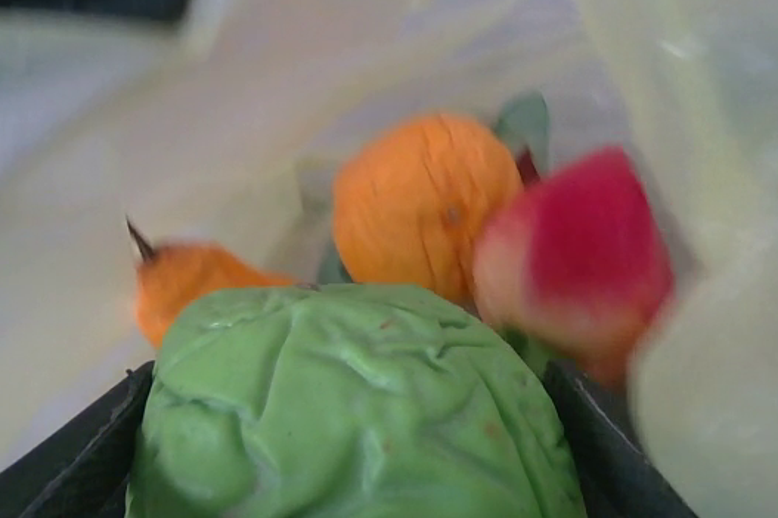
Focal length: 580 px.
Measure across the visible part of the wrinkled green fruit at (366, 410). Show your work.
Real size ≈ 5.7 cm
Edge pixels: (145, 410), (554, 410)
Size in the image = 554 - 145 = 409 px
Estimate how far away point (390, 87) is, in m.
0.31
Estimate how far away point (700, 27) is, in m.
0.23
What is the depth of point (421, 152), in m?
0.19
